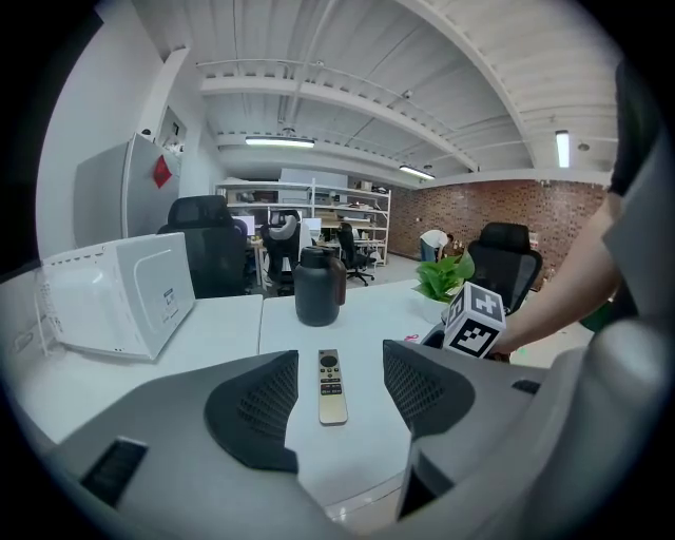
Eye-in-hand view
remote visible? Yes.
